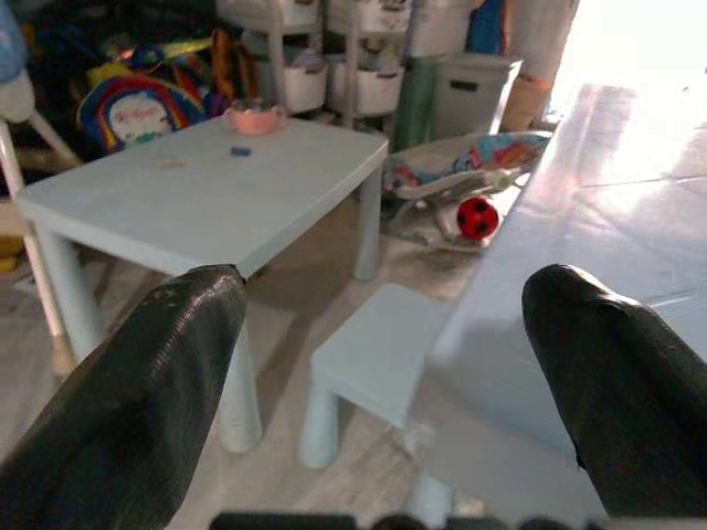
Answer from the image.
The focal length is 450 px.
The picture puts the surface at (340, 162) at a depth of 98.9 cm.
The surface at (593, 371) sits 7.6 cm from the camera.
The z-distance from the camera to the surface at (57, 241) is 83.1 cm.
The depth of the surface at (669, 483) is 6.1 cm.
